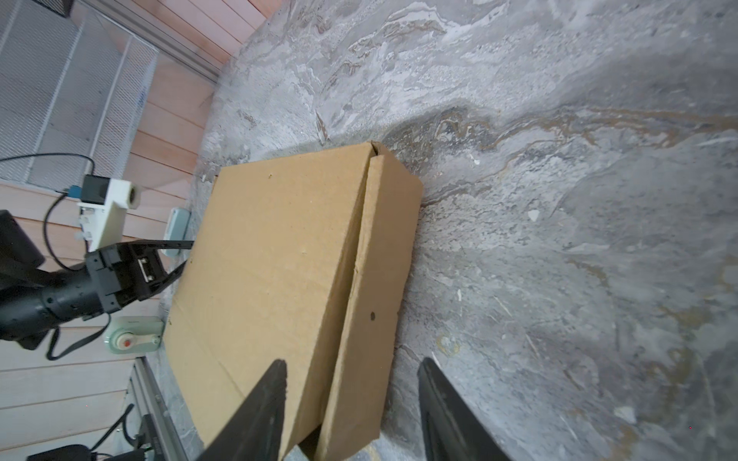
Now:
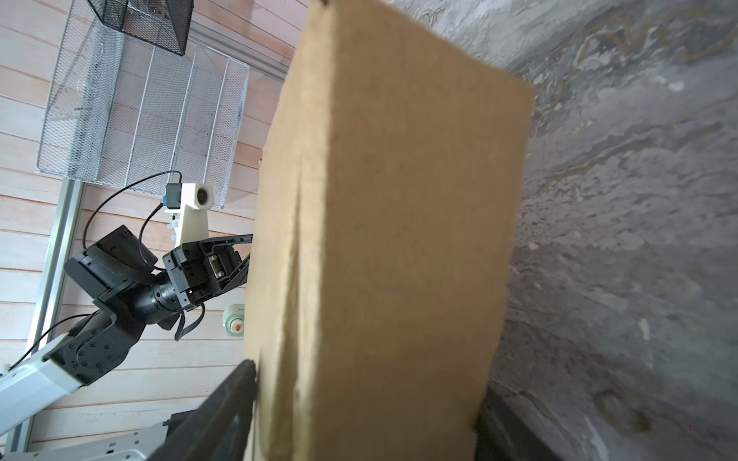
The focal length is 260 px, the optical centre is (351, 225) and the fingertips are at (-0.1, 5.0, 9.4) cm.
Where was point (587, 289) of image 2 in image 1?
[435, 275]
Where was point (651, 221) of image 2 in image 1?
[464, 234]
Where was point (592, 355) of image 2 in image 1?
[436, 314]
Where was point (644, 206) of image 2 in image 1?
[461, 226]
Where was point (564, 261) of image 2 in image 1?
[425, 258]
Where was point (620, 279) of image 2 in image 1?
[450, 268]
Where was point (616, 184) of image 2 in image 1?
[451, 213]
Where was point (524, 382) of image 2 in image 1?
[402, 339]
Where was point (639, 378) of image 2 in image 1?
[455, 323]
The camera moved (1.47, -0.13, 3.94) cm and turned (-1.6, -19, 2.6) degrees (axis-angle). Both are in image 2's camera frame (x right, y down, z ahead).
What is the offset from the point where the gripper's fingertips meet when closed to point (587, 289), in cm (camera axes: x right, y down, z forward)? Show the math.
Same point in image 1: (435, 275)
Lens distortion: small
Corrected for the turn = (435, 275) rotated by (1.6, 19, -2.6) degrees = (548, 269)
Shift in x = 548 - 587 = -39 px
Pixels from centre = 548 - 351 = 197 px
Depth = (focal length * move right - pixels from centre * move ahead) / shift = (260 * 1.47 - 197 * 3.94) / (-39) = (382.2 - 776.18) / (-39) = -393.98 / (-39) = 10.1 cm
Right of the camera ~ 9.3 cm
Down from the camera ~ 2.3 cm
Offset = (right, down, depth) - fingertips = (9.3, 2.3, 10.1) - (-0.1, 5.0, 9.4) = (9.4, -2.7, 0.7) cm
If I closed now, would that point be between the fingertips? no
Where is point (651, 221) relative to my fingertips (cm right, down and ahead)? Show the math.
Same point in image 1: (464, 234)
Lens distortion: small
Corrected for the turn = (464, 234) rotated by (1.6, 19, -2.6) degrees = (589, 219)
Shift in x = 589 - 651 = -62 px
Pixels from centre = 589 - 351 = 238 px
Depth = (focal length * move right - pixels from centre * move ahead) / shift = (260 * 1.47 - 238 * 3.94) / (-62) = (382.2 - 937.72) / (-62) = -555.52 / (-62) = 9.0 cm
Right of the camera = (x - centre x) * depth / focal length = (651 - 351) * 9.0 / 260 = 10.4 cm
Down from the camera = (y - centre y) * depth / focal length = (221 - 225) * 9.0 / 260 = -0.1 cm
Offset = (right, down, depth) - fingertips = (10.4, -0.1, 9.0) - (-0.1, 5.0, 9.4) = (10.5, -5.1, -0.4) cm
If I closed now, would that point be between the fingertips? no
